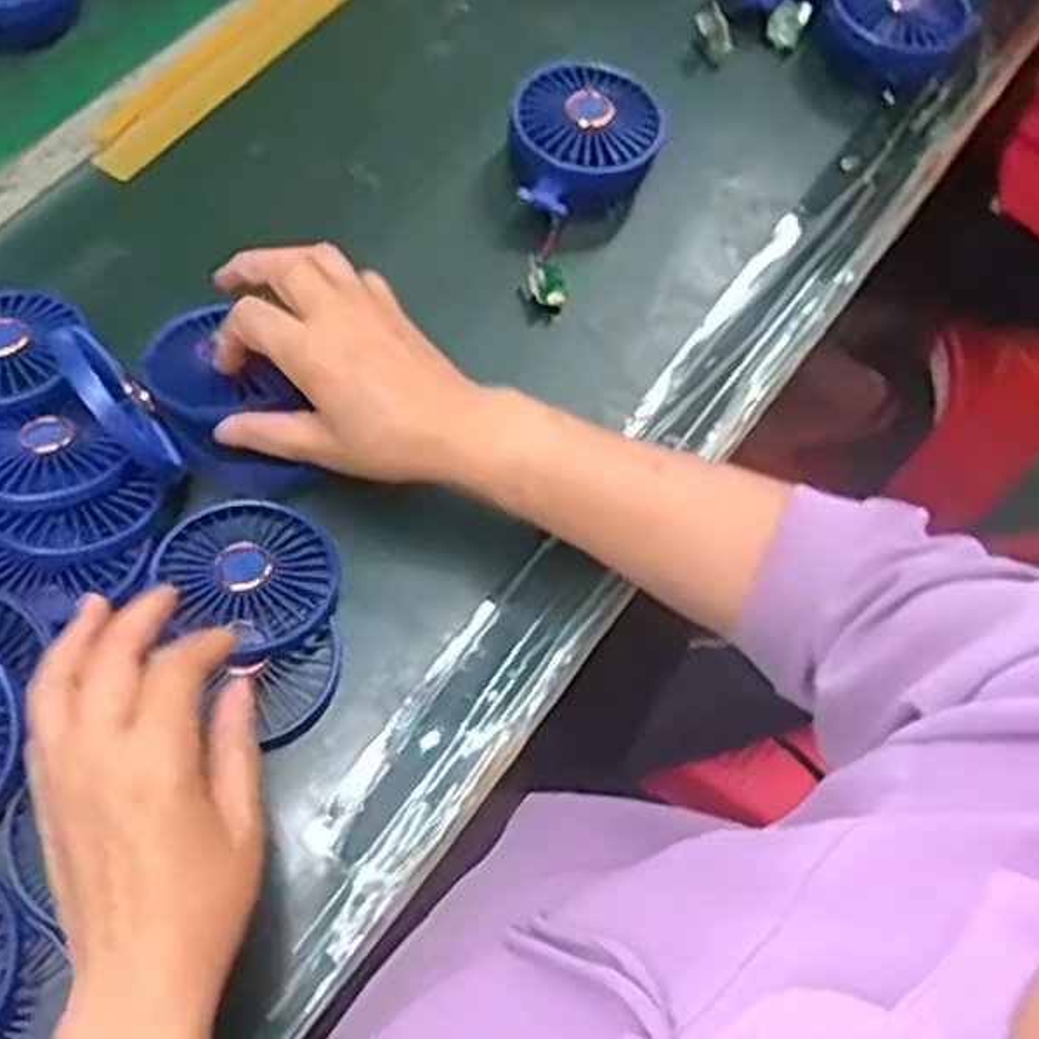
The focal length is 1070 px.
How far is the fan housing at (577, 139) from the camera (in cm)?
63.3
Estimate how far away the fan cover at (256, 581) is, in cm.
51.1
